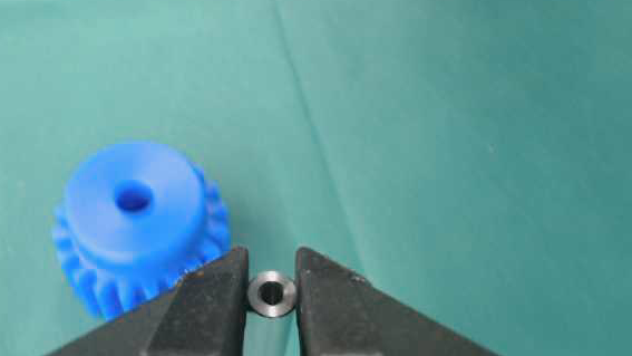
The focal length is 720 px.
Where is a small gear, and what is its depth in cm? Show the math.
Pixel: (139, 217)
Edge pixels: (57, 259), (212, 182)
Apparent span = √((212 - 57)² + (259 - 182)²) = 173 px
True span ≈ 6.4 cm
Distance from the camera = focal length · true span / apparent span = 720 · 6.4 / 173 = 26.6 cm
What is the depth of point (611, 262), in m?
0.297
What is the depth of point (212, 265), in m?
0.139
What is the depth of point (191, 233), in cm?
25.2
